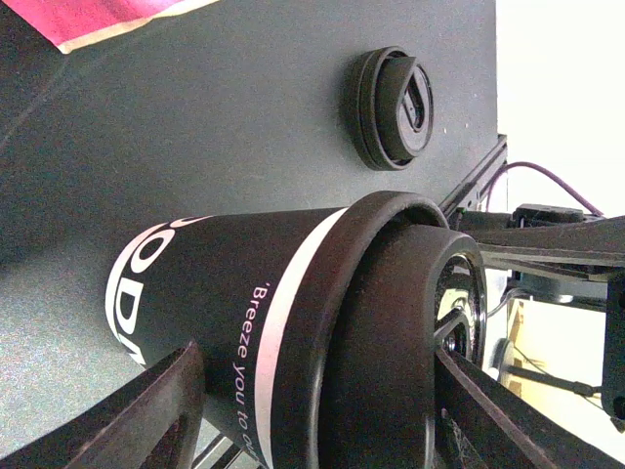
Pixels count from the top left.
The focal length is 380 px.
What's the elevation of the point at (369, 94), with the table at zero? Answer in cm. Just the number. 1.7
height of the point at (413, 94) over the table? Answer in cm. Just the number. 3.1
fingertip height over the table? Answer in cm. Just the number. 9.3
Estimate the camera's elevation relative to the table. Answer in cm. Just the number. 14.8
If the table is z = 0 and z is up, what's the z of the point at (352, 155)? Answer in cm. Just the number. 0.0
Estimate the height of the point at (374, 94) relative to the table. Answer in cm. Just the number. 1.8
